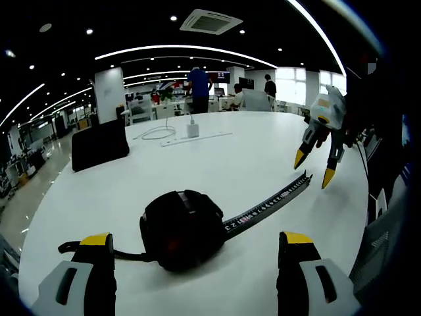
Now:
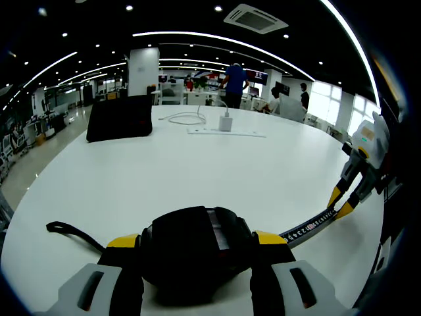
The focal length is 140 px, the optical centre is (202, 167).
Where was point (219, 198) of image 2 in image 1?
hidden
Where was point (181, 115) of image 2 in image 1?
[151, 131]
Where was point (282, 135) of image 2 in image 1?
[249, 128]
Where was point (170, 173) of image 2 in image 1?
[152, 183]
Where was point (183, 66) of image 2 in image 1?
[147, 80]
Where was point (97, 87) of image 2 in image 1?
[67, 116]
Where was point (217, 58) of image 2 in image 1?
[179, 66]
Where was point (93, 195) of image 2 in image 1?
[93, 215]
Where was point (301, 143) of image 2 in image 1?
[268, 131]
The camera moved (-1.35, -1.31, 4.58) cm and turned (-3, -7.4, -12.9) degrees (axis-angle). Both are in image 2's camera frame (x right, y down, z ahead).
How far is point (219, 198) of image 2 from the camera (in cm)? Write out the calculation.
In image 1: hidden, so can't triangulate
Estimated depth ≈ 20.9 cm
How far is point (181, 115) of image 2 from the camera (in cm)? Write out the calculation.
In image 1: (151, 131)
Lens distortion: small
With the camera's turn undone = (151, 131) rotated by (3, 7.4, 12.9) degrees = (180, 116)
Disparity in x = 180 - 181 = -1 px, too small to triangulate
Estimated depth ≈ 64.2 cm
